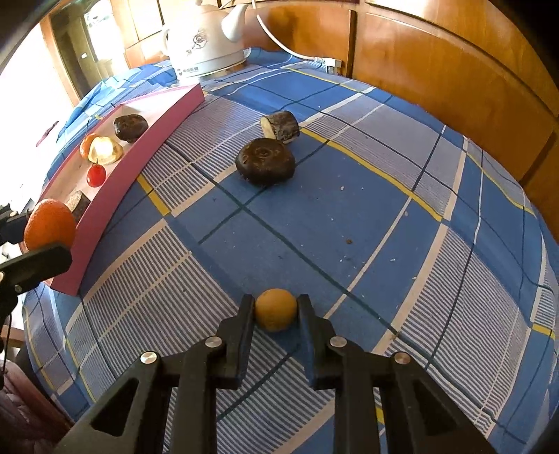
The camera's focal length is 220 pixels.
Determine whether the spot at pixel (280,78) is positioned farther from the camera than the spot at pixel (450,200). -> Yes
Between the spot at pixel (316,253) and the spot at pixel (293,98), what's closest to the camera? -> The spot at pixel (316,253)
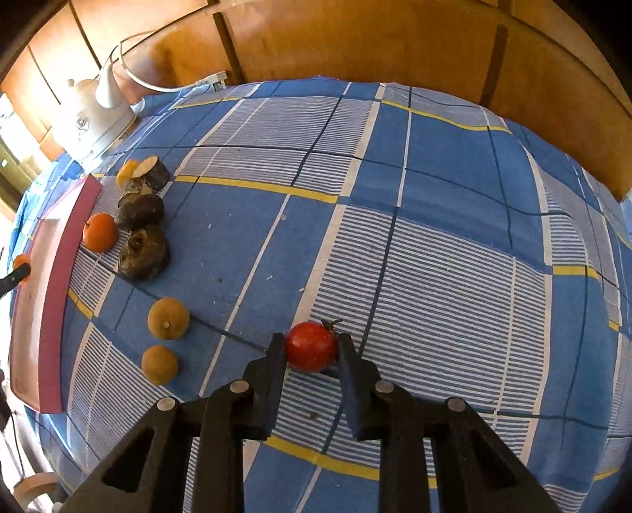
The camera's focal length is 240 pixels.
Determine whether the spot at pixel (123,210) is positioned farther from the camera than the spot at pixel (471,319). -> Yes
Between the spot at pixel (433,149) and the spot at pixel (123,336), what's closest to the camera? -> The spot at pixel (123,336)
